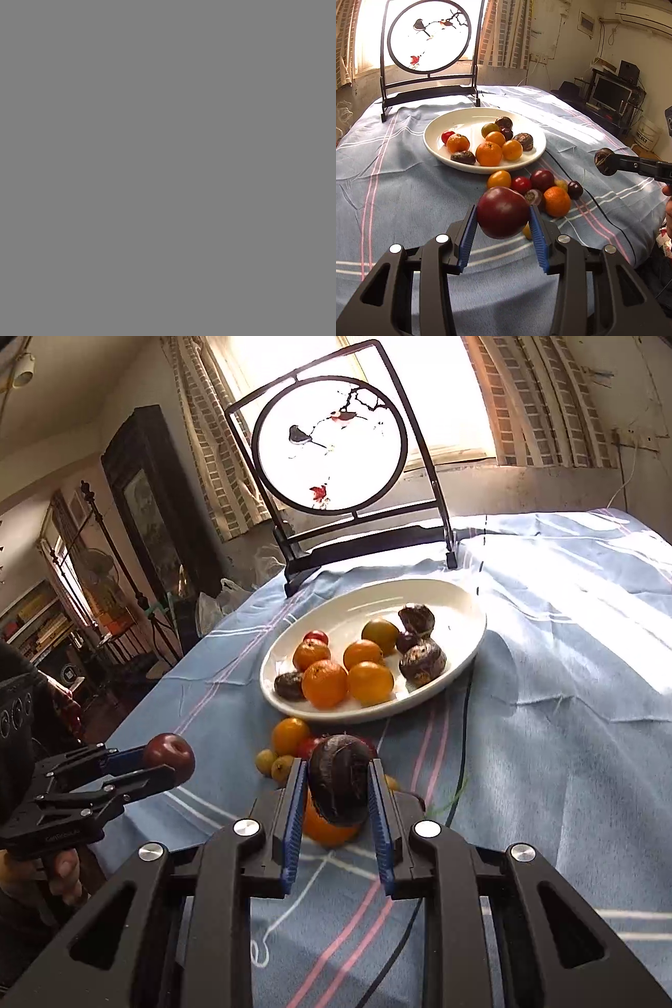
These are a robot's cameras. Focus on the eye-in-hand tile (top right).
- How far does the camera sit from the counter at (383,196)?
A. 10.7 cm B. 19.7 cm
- B. 19.7 cm
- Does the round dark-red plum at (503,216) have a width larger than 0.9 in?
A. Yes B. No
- A. Yes
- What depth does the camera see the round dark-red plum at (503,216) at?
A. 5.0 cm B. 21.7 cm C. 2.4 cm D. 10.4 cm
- D. 10.4 cm
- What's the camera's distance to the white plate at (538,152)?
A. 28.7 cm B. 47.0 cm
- A. 28.7 cm
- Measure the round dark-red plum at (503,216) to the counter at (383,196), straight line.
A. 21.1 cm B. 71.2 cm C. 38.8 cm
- A. 21.1 cm
